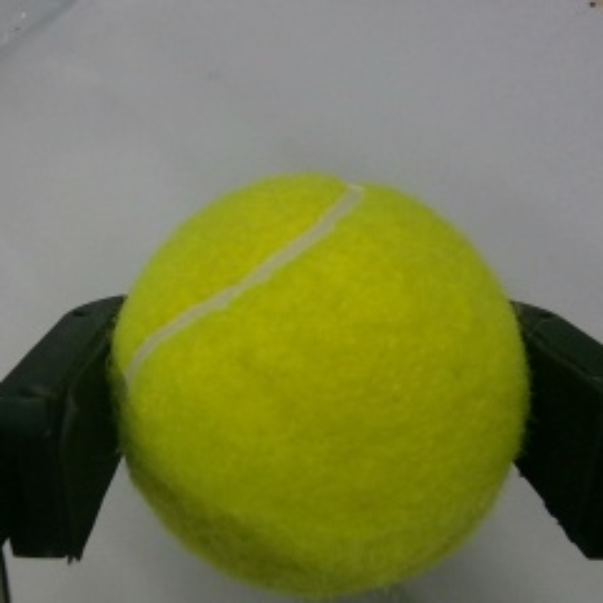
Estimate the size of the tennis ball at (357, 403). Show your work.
Actual span: about 5.9 cm
Endpoints: (131, 291), (504, 477)
Apparent span = sqrt((504 - 131)^2 + (477 - 291)^2) = 417 px
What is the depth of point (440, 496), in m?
0.069
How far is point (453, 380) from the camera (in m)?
0.069
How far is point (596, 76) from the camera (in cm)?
17.6
